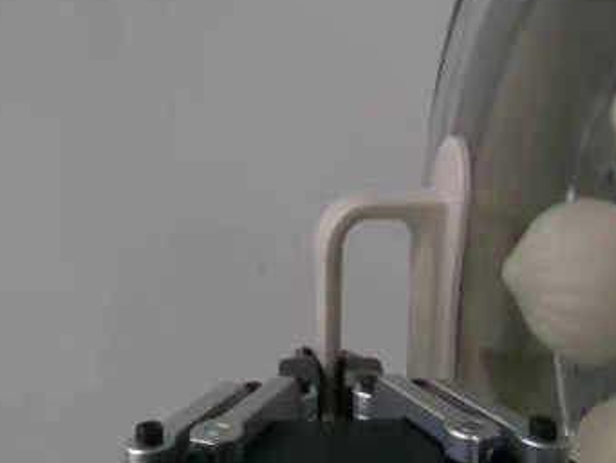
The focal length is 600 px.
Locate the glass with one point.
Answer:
(526,69)

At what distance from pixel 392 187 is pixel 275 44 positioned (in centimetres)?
15.3

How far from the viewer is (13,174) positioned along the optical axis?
489mm

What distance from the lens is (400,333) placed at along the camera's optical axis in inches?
20.87

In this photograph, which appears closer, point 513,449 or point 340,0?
point 513,449

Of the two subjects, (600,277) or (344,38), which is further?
(344,38)

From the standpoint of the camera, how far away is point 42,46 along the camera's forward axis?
0.47m

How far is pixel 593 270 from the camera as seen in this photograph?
26.9 cm

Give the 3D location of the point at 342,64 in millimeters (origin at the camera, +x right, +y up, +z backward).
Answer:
(28, 137, -488)

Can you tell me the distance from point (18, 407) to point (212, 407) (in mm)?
427

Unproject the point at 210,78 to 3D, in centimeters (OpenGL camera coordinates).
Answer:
(-8.0, 12.4, -48.4)

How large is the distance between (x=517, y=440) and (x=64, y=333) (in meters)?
0.45

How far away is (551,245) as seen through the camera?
0.28 m

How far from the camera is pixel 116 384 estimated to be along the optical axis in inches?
20.55

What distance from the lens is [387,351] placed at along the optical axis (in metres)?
0.53

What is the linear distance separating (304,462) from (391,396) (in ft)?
0.16

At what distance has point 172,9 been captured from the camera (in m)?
0.47

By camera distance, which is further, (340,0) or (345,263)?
(345,263)
